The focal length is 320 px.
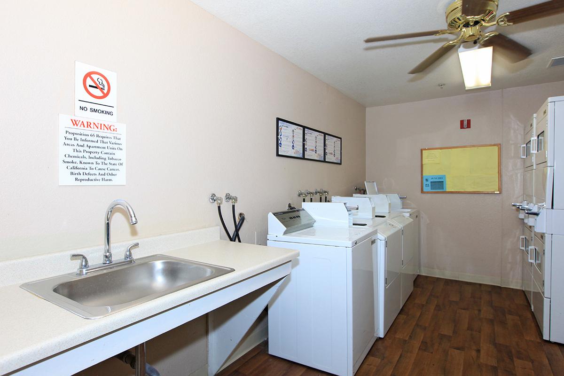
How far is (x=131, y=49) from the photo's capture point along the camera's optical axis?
161cm

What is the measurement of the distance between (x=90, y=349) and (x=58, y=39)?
124 cm

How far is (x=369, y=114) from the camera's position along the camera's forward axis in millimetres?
4609

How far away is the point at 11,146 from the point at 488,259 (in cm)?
452

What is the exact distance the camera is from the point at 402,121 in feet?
14.4

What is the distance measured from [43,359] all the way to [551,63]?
375 centimetres

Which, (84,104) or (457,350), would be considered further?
(457,350)

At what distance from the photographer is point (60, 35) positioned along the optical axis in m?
1.35

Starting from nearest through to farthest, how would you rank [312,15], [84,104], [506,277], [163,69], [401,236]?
[84,104]
[163,69]
[312,15]
[401,236]
[506,277]

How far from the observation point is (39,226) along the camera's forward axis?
1308 millimetres

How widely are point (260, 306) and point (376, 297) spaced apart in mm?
1039

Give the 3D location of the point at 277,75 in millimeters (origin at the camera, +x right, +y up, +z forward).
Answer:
(-42, 952, 2699)

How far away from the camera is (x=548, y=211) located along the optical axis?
7.84 ft

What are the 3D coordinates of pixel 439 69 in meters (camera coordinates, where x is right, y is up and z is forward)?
(1.52, 1.14, 3.07)

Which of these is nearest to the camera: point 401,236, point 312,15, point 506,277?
point 312,15

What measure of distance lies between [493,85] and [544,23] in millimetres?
1458

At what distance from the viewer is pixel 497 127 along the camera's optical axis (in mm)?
3773

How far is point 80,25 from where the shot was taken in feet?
4.64

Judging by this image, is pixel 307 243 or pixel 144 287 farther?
pixel 307 243

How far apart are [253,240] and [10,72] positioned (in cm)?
169

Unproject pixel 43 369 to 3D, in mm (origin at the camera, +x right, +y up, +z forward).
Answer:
(-565, -431, 756)

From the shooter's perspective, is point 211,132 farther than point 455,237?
No

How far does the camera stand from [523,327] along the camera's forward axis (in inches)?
106
